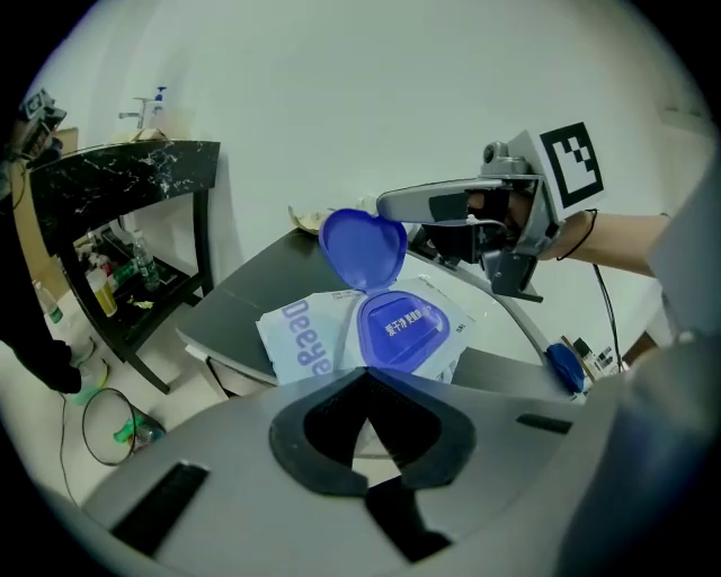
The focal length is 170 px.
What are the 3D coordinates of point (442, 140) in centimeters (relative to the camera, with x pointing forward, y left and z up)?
(33.0, -20.4, 37.5)

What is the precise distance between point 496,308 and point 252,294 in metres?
0.607

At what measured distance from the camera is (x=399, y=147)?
1.161 feet

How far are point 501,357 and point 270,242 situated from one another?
66.7 cm

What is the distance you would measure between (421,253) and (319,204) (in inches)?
12.75

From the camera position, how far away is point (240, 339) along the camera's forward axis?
9.5 cm

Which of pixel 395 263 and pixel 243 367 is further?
pixel 395 263

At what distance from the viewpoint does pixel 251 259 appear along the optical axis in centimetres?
15.9

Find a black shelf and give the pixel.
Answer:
(125,180)

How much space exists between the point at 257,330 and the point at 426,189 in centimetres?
16.3

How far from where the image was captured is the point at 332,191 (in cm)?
43.0

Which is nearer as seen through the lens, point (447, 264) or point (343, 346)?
point (343, 346)

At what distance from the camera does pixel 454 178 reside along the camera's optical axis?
38.1 cm

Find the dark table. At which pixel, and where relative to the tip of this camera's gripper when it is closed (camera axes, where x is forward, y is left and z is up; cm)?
(247, 293), offset (1.6, 10.4, 4.8)

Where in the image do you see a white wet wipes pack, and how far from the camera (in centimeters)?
[294,338], 11.3 centimeters

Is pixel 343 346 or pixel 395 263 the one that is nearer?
pixel 343 346

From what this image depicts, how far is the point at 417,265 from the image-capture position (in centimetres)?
42.4

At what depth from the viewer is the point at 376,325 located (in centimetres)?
13.0

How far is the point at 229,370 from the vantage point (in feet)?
0.285

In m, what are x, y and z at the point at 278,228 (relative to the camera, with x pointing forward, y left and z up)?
(0.499, 0.269, 0.189)
